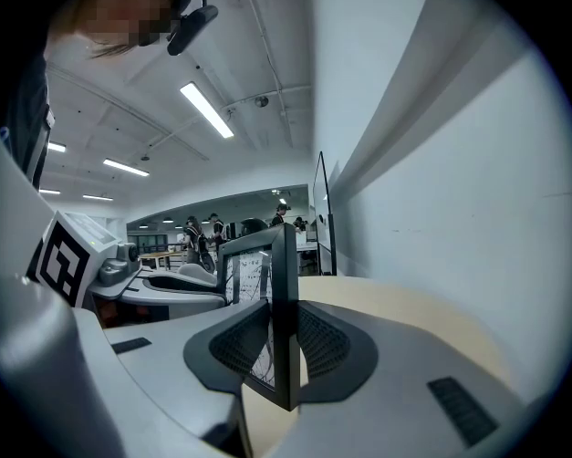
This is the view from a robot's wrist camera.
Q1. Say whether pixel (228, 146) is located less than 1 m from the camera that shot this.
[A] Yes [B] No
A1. [B]

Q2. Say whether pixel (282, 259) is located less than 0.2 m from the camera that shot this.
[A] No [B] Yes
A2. [B]

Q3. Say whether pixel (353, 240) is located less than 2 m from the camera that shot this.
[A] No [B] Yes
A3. [B]

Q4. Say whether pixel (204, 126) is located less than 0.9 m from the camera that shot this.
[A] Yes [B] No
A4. [B]

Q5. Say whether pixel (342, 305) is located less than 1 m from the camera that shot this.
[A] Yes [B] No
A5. [A]

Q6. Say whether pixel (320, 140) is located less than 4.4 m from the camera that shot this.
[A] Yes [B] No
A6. [A]

